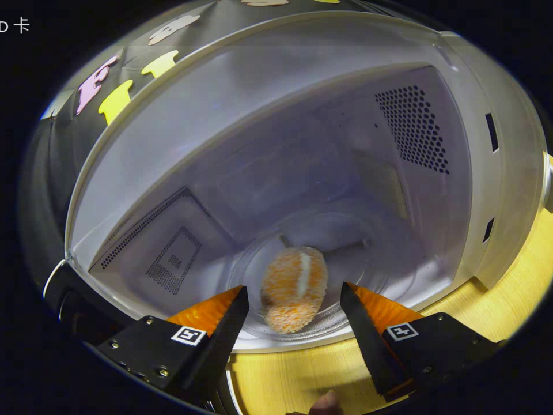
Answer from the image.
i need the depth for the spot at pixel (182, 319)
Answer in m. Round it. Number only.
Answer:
0.08
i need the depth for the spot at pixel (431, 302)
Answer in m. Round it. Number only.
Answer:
0.09
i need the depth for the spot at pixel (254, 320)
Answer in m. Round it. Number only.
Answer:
0.16
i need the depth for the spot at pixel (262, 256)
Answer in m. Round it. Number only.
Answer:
0.25
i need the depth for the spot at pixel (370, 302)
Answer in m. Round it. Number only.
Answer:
0.09
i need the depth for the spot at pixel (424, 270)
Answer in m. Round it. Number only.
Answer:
0.11
